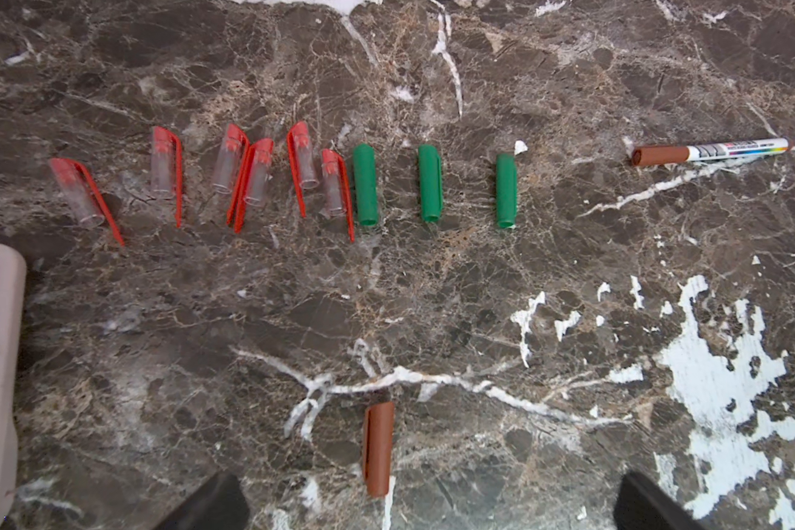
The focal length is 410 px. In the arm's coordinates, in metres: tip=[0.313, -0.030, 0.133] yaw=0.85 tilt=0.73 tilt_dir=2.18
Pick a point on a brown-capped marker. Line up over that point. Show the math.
Brown-capped marker: at (710, 152)
Spot straight below the gripper: (371, 427)
Gap right in the image ~ 0.235 m
Gap up in the image ~ 0.166 m
Image right, in the arm's axes = (cos(yaw), sin(yaw)) = (cos(0.85), sin(0.85)) = (0.660, 0.751)
Image up, in the arm's axes = (-sin(yaw), cos(yaw)) = (-0.751, 0.660)
Move = gap right * image right + gap up * image up = 0.235 * (0.660, 0.751) + 0.166 * (-0.751, 0.660) = (0.030, 0.286) m
New position = tip + move = (0.313, -0.030) + (0.030, 0.286) = (0.343, 0.256) m
Length of the move = sqrt(0.030**2 + 0.286**2) = 0.288 m
Lined up already (within 0.02 m)? 0.288 >= 0.02, so no
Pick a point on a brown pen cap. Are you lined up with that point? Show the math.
Brown pen cap: at (378, 449)
Spot straight below the gripper: (371, 427)
Gap right in the image ~ 0.004 m
Gap up in the image ~ -0.010 m
Image right, in the arm's axes = (cos(yaw), sin(yaw)) = (cos(0.85), sin(0.85)) = (0.660, 0.751)
Image up, in the arm's axes = (-sin(yaw), cos(yaw)) = (-0.751, 0.660)
Move = gap right * image right + gap up * image up = 0.004 * (0.660, 0.751) + (-0.010) * (-0.751, 0.660) = (0.010, -0.004) m
New position = tip + move = (0.313, -0.030) + (0.010, -0.004) = (0.323, -0.034) m
Length of the move = sqrt(0.010**2 + (-0.004)**2) = 0.011 m
Lined up (within 0.02 m)? 0.011 < 0.02, so yes
